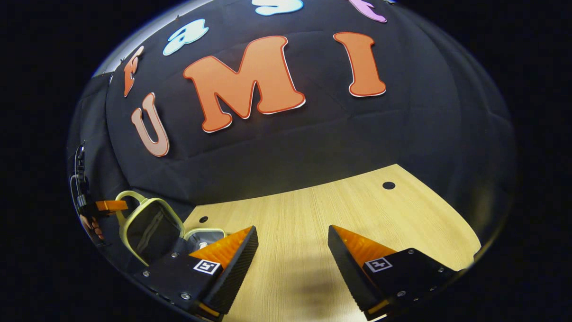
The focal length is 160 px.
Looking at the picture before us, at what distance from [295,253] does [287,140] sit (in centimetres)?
41.9

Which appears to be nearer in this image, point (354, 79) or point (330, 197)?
point (354, 79)

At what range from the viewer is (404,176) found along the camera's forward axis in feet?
1.674

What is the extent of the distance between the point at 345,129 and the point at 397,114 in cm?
26.3

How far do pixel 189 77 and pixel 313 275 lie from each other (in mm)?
795

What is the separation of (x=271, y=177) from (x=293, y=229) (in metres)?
0.251

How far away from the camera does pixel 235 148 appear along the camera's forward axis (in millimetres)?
532

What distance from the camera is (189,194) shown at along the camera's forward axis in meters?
0.636

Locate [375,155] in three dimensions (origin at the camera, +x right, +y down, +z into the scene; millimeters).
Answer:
(386, -30, 575)

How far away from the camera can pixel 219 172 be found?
22.97 inches

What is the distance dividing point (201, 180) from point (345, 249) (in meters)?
0.661

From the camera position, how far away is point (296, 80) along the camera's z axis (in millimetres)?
416

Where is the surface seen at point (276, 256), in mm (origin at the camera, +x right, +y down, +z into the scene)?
(-30, 319, 364)

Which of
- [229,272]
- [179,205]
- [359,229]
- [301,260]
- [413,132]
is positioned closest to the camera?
[229,272]

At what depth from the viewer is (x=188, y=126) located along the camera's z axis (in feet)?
1.543

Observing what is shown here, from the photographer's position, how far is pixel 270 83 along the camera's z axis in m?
0.415

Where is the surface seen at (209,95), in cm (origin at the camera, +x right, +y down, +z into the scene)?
(-25.8, -25.3, 41.9)

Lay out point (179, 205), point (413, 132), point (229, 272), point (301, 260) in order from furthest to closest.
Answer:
point (179, 205) → point (413, 132) → point (301, 260) → point (229, 272)

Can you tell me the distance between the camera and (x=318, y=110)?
1.542 feet

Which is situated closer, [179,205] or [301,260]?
[301,260]

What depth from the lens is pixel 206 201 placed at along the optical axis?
0.667 meters

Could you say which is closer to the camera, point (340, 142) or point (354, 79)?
point (354, 79)

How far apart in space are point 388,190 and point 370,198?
9.4 centimetres
